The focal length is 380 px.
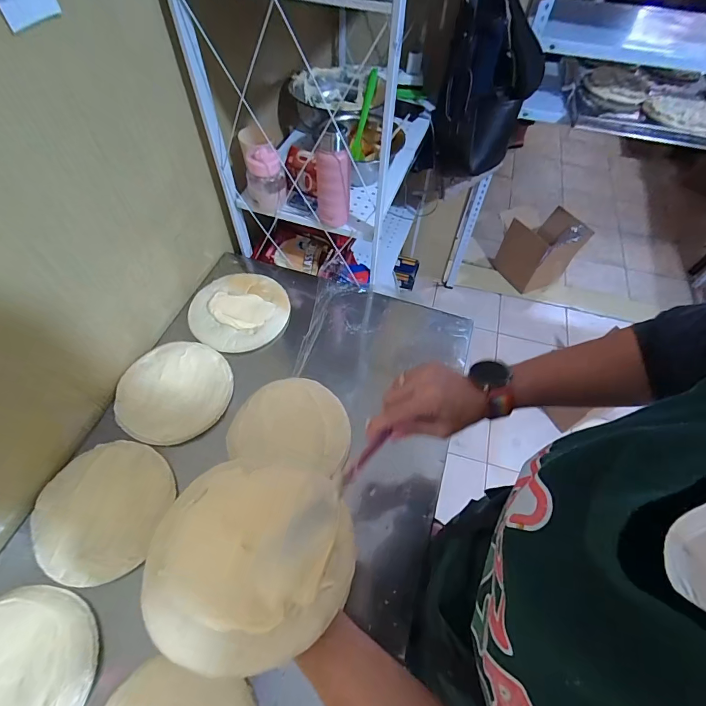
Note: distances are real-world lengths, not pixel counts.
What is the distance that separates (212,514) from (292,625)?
12.3 cm

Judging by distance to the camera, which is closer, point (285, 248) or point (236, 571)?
point (236, 571)

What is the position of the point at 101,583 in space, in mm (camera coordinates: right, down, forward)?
(-350, 321, 532)

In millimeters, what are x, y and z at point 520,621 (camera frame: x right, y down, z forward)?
(91, 146, 207)

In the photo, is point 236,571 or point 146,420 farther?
point 146,420

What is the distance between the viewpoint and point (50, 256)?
1.706ft

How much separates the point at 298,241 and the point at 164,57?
489 millimetres

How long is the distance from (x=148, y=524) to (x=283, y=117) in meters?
0.975

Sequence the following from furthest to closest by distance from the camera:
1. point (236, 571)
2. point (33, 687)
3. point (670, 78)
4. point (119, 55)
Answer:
1. point (670, 78)
2. point (119, 55)
3. point (33, 687)
4. point (236, 571)

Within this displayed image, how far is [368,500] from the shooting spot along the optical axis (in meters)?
0.615

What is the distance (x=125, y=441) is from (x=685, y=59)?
1.671 meters

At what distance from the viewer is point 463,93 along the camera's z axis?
3.306ft

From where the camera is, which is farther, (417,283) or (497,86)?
(417,283)

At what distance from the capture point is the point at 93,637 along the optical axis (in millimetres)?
496

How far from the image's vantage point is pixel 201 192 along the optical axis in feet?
2.558

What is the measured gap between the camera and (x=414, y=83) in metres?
1.119

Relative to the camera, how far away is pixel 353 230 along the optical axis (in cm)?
78.3

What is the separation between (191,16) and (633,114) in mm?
1128

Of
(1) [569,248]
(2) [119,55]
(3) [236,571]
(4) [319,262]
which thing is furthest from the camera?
(1) [569,248]

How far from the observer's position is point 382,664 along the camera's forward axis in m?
0.312

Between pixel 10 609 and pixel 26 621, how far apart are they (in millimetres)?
30

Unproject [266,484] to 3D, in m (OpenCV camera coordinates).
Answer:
(-0.092, 0.139, 0.404)

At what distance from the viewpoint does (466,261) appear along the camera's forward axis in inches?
73.52
